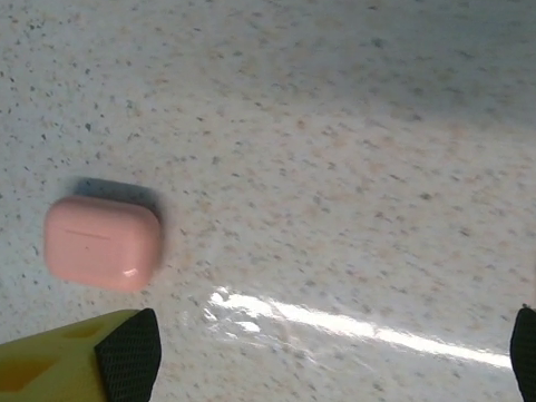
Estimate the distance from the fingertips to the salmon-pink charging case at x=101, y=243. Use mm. 160 mm
